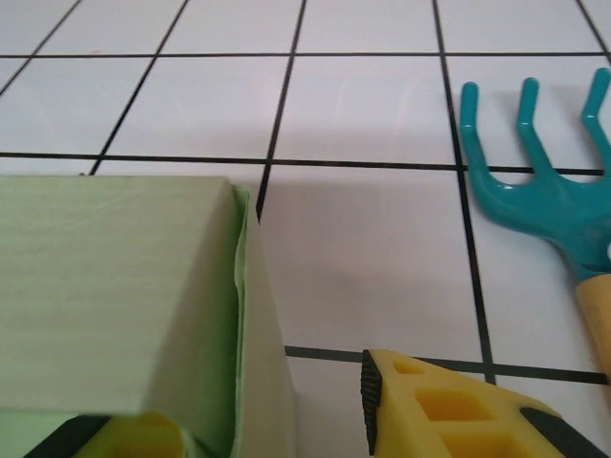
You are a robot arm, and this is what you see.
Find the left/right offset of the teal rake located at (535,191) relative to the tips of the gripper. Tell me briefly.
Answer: About 0.104 m right.
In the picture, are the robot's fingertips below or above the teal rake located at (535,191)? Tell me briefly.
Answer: In the picture, the robot's fingertips are below the teal rake located at (535,191).
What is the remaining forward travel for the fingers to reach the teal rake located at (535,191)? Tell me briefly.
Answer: I'd say 0.096 m.
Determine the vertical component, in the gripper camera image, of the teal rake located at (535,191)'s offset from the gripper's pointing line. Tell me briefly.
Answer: Nudge it 0.012 m up.
